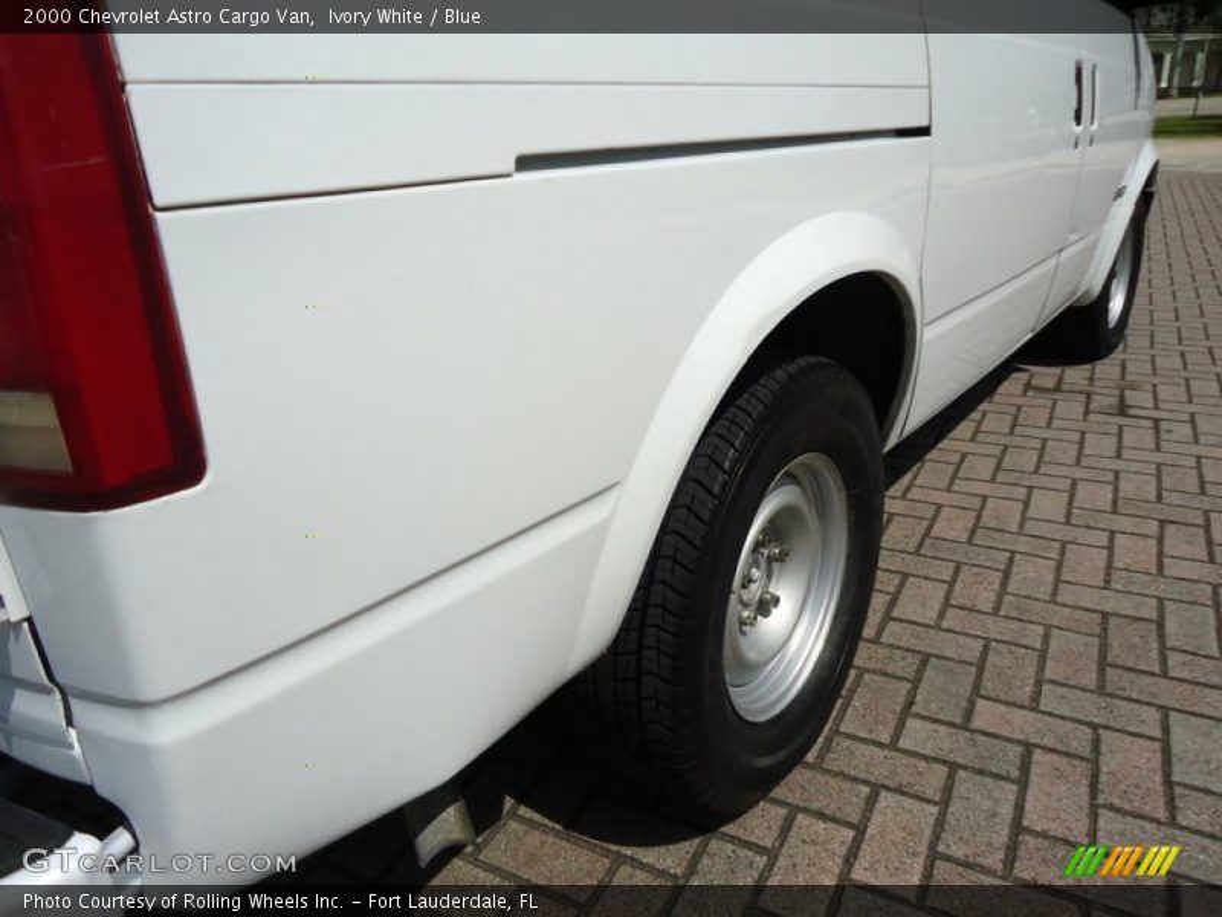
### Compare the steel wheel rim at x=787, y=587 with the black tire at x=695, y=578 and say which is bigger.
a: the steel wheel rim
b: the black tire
b

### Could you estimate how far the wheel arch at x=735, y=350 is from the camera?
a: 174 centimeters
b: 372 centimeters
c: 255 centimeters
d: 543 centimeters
a

